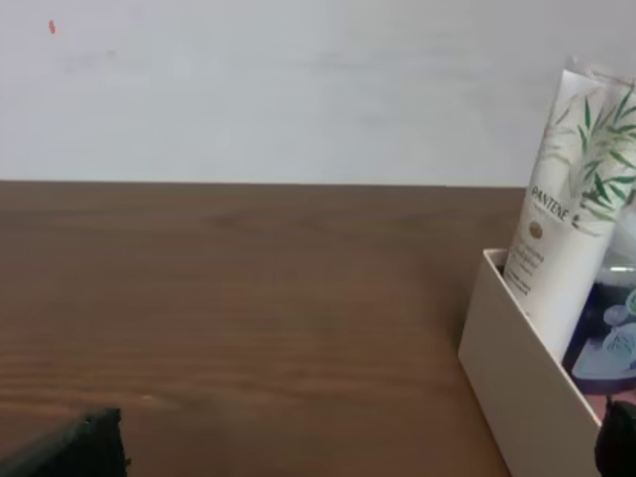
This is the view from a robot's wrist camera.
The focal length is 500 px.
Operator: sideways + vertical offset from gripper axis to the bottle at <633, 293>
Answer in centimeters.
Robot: right: 17.1, then down: 8.1
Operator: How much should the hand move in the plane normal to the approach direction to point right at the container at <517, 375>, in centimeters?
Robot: right: 9.0, then down: 10.5
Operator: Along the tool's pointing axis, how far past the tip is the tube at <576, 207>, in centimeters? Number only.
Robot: 16.0
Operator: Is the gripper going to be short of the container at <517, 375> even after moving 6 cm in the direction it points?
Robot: Yes
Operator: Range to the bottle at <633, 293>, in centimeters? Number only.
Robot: 29.8
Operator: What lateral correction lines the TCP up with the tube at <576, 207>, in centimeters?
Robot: right: 11.2
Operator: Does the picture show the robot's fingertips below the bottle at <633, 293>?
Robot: Yes
